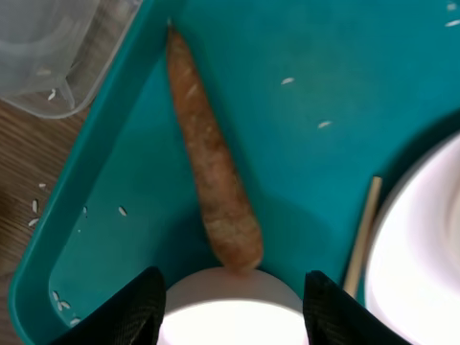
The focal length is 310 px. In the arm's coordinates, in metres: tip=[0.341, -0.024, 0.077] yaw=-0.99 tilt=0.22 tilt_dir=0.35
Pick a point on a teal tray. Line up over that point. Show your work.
Teal tray: pixel (402, 77)
Where the gripper would land: (227, 214)
Gap right in the image: about 0.092 m
Gap up in the image: about 0.068 m
Image right, in the arm's axes = (cos(yaw), sin(yaw)) = (cos(-0.99), sin(-0.99)) = (0.549, -0.836)
Image up, in the arm's axes = (-sin(yaw), cos(yaw)) = (0.836, 0.549)
Move = gap right * image right + gap up * image up = 0.092 * (0.549, -0.836) + 0.068 * (0.836, 0.549) = (0.107, -0.040) m
Target = tip + move = (0.341, -0.024) + (0.107, -0.040) = (0.448, -0.064) m
Length of the move = sqrt(0.107^2 + (-0.040)^2) = 0.114 m
Lined up before the move (within 0.02 m)? 0.114 >= 0.02, so no
